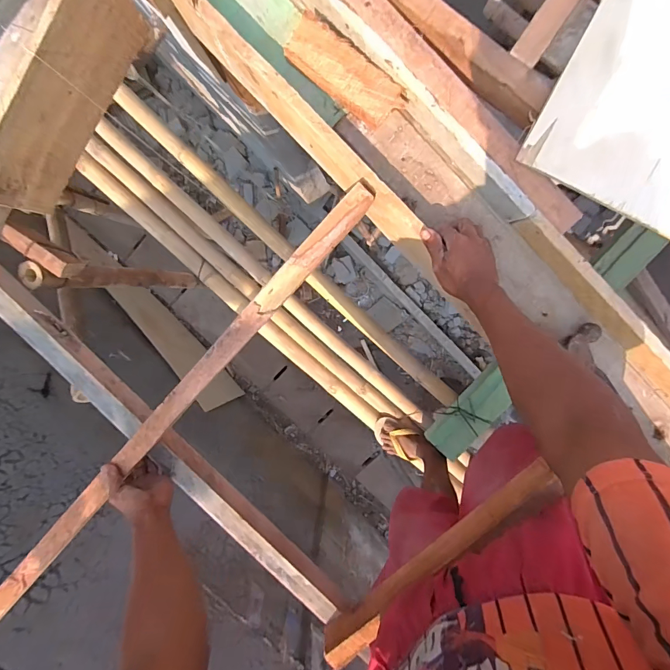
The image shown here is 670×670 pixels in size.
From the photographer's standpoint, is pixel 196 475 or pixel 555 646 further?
pixel 196 475

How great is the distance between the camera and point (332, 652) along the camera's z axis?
0.638 m

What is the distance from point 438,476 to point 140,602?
0.885m

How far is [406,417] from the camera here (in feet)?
4.003

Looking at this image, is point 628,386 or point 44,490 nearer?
point 628,386

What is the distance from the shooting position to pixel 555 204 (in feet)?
1.726

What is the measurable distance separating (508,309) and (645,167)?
0.256 meters

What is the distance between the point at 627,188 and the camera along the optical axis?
519mm

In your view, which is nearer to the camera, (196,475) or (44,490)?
(196,475)

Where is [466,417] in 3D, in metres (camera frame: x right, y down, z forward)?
(0.395, 0.249, 1.138)

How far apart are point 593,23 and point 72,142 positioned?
81.5cm

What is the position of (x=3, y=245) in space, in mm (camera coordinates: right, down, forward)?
(-601, -162, 669)

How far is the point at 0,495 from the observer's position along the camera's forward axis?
57.53 inches

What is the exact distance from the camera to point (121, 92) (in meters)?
1.126

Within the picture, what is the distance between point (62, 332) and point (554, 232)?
81.6 cm

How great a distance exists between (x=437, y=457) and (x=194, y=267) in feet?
3.225

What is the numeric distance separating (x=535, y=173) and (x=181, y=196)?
1.064m

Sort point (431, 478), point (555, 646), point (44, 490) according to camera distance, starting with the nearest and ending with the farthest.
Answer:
1. point (555, 646)
2. point (431, 478)
3. point (44, 490)

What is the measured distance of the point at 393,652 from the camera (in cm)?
50.5

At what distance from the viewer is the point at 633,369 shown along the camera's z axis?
605mm

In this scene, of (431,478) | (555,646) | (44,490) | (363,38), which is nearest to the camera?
(555,646)

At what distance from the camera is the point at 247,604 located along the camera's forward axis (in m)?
1.978

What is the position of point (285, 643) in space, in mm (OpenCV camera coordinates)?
(-255, 1559, 1903)
